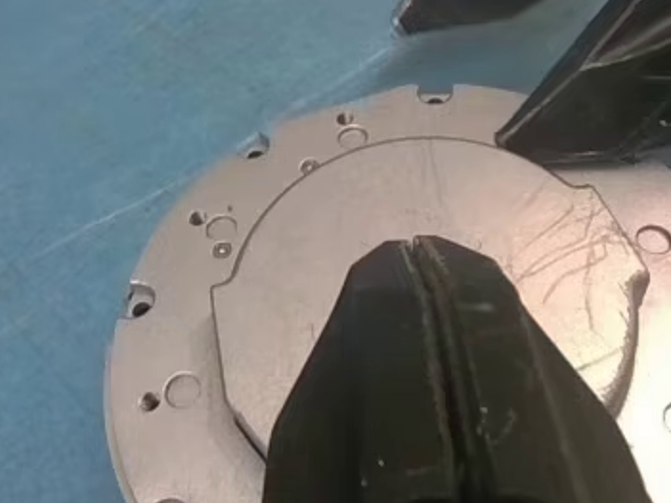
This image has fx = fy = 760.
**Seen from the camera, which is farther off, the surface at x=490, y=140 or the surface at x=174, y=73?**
The surface at x=174, y=73.

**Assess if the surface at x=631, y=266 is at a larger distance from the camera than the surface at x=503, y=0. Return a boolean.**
False

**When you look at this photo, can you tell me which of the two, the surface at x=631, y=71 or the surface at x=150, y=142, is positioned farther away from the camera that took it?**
The surface at x=150, y=142.

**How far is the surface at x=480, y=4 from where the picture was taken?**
~17.8 cm.

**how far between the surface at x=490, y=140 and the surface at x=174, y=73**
~11.8 cm.

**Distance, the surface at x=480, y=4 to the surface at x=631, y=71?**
~7.3 cm.

